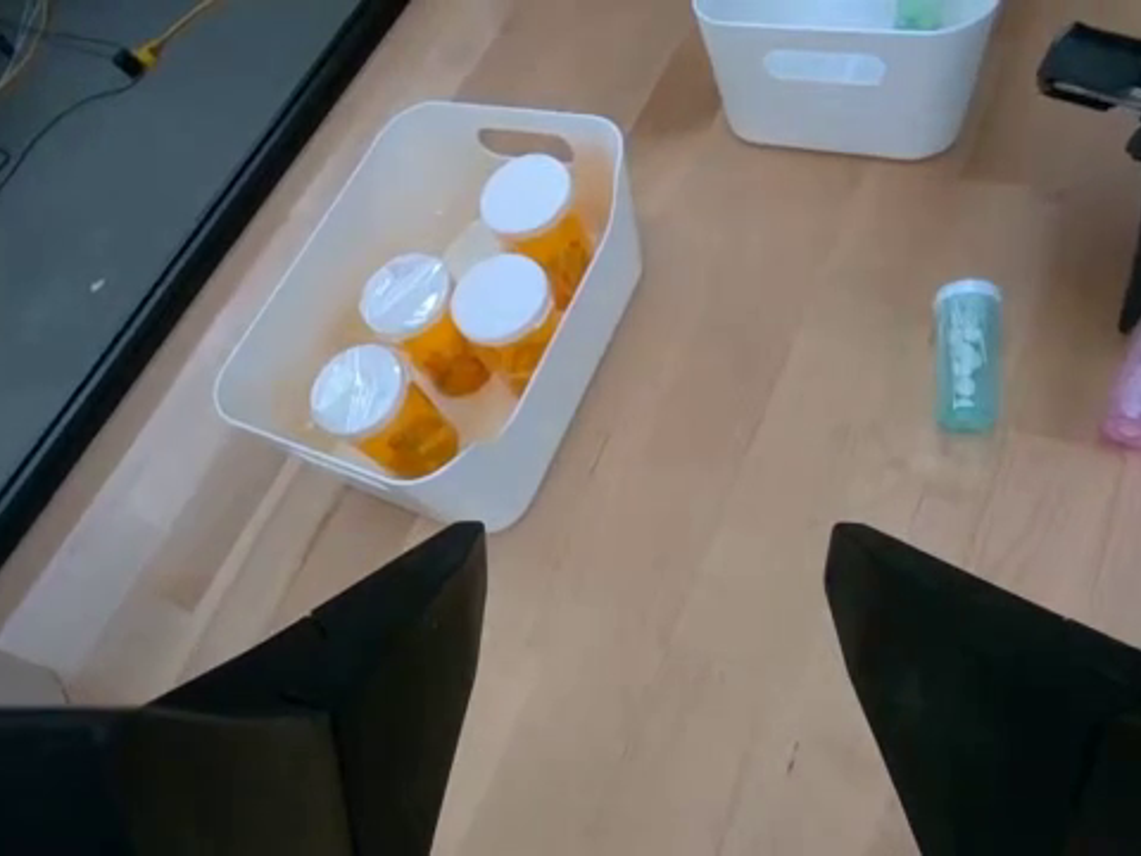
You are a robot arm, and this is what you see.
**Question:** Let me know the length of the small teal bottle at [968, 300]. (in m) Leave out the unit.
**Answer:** 0.066

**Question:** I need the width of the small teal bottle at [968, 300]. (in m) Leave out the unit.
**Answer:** 0.025

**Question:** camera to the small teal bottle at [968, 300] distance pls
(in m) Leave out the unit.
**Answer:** 0.333

